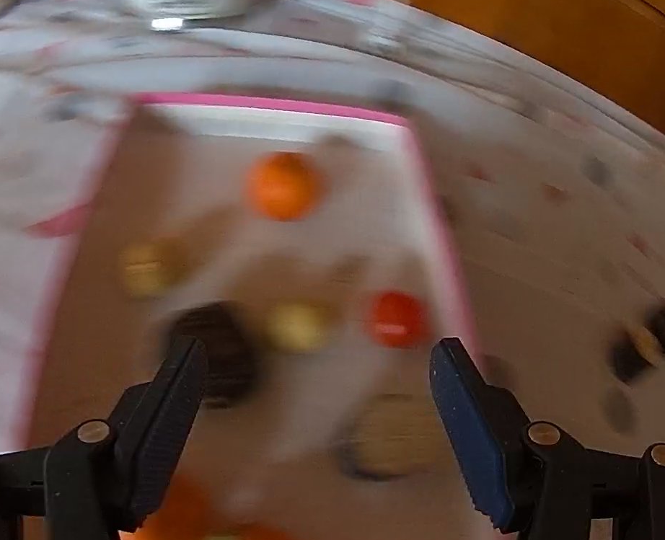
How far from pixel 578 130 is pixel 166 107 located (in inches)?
14.82

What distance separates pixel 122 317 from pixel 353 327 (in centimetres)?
11.6

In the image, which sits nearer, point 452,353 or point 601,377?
point 452,353

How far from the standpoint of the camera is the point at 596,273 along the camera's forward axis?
0.997 feet

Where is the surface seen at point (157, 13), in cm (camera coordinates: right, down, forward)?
(-17.6, -25.5, 36.5)

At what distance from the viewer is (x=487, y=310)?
0.255 m

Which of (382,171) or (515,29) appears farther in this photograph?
(515,29)

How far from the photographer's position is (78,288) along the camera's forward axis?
0.637ft

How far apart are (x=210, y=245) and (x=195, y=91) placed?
15.7cm

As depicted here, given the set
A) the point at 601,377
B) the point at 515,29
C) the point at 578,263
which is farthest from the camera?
the point at 515,29

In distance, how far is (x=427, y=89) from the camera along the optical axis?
0.351 meters

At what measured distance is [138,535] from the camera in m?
0.120

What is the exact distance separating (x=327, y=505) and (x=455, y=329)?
102 millimetres

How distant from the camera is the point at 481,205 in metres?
0.310

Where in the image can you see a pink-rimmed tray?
(425, 186)

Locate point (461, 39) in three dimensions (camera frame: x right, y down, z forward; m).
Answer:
(0.152, -0.262, 0.445)

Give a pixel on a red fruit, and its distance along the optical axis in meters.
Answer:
(396, 316), 0.209 meters

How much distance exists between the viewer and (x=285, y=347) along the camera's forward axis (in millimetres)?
211

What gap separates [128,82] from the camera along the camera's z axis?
1.012 ft
